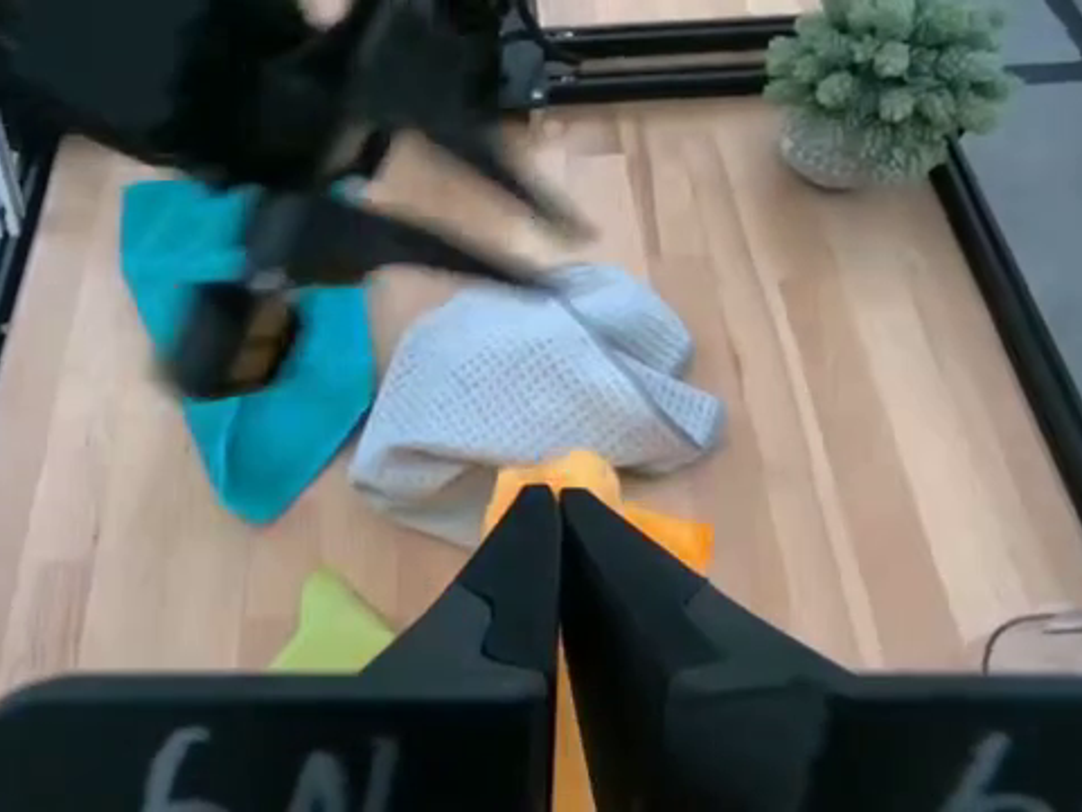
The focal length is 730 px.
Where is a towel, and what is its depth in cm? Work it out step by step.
Position in the image: (530, 375)
Edge pixels: (355, 461), (688, 335)
Size in pixels = √((688 - 355)² + (461 - 335)²) = 356 px
Actual size ≈ 23.7 cm
Distance = focal length × actual size / size in pixels = 730 × 23.7 / 356 = 48.6 cm
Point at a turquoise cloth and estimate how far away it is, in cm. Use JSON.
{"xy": [269, 436], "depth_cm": 48.3}
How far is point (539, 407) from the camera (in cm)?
44.6
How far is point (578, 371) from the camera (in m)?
0.45
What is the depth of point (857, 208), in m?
0.56
